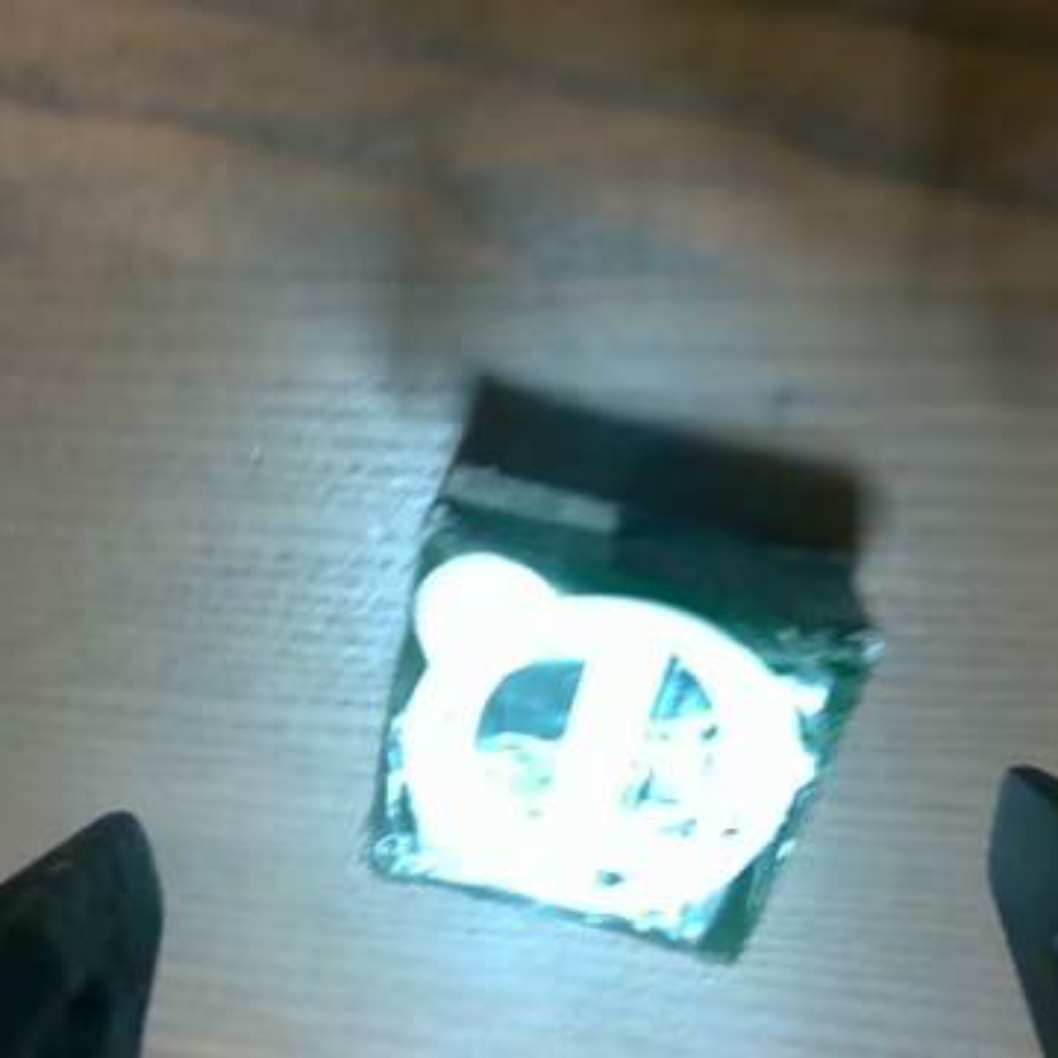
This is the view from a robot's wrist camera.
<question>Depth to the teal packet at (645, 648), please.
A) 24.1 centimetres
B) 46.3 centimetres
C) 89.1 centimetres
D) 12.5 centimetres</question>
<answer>D)</answer>
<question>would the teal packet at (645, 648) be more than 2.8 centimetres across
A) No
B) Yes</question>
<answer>B)</answer>
